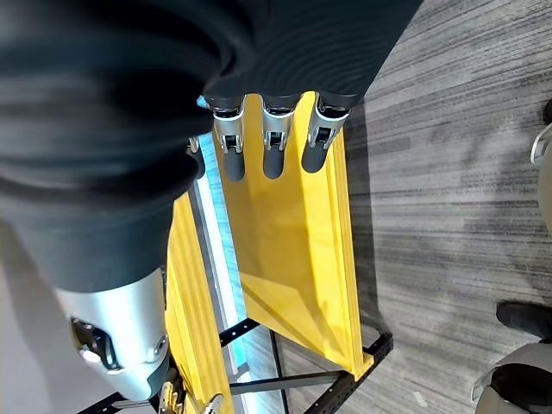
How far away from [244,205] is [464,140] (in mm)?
544

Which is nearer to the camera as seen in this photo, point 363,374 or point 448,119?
point 448,119

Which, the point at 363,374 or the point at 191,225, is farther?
the point at 363,374

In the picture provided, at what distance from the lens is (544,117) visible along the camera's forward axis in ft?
1.43

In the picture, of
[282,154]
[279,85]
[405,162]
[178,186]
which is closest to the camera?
[178,186]

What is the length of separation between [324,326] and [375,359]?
15.8cm

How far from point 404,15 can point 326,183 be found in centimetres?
49.6

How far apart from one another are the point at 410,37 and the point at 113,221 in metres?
0.68

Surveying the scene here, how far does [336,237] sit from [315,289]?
0.17 metres

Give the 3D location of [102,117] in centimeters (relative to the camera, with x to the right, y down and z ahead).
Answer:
(-2.6, -1.6, 4.4)

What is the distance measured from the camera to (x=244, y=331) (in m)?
0.93

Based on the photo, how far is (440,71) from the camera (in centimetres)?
51.7

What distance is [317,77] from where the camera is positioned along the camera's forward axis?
81 mm

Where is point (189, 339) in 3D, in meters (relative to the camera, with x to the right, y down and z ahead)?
(-0.096, 0.156, 0.358)

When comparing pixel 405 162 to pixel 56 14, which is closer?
pixel 56 14

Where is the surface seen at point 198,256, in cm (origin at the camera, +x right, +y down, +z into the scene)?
(-8.6, 4.8, 36.4)

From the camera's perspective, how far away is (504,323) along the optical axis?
0.52 meters

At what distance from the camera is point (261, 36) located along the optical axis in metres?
0.06

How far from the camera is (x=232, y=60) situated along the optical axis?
2.49 inches

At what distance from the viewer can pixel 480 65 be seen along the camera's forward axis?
0.47 m

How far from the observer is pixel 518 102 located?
0.45 m

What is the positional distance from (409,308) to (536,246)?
0.29 m

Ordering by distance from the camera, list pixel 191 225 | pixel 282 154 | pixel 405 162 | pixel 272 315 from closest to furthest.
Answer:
pixel 282 154, pixel 191 225, pixel 405 162, pixel 272 315
